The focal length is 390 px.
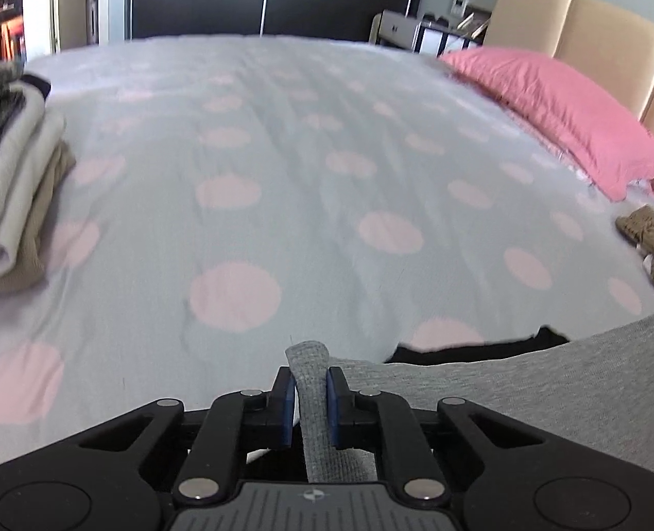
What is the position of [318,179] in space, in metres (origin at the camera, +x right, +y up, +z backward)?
(-0.010, 0.106, -0.463)

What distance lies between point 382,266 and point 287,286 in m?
0.097

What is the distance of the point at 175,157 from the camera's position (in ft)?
1.490

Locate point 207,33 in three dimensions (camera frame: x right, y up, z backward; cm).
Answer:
(-68.5, 137.8, -188.2)

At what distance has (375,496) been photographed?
0.192 feet

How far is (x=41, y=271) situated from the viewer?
0.837ft

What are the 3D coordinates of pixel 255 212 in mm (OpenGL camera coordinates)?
(-73, 55, -389)

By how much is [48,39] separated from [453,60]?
3318 mm

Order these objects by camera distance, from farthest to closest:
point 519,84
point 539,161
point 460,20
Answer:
1. point 460,20
2. point 519,84
3. point 539,161

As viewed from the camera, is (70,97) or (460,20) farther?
(460,20)

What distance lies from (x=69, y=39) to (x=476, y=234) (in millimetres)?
3971

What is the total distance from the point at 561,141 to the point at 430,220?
635mm

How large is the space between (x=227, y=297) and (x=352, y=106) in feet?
1.790

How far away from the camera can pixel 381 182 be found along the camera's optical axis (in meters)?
0.485

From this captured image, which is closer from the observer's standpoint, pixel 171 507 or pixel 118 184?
pixel 171 507

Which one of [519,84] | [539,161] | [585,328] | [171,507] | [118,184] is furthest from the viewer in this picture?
[519,84]

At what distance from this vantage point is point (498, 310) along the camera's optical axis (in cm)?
34.5

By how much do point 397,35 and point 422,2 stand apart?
0.708 metres

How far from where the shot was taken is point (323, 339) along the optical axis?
284mm

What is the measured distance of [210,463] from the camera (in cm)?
6.7

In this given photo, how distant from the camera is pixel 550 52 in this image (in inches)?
45.59

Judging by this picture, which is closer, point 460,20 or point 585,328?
point 585,328

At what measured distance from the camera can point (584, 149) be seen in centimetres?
75.5
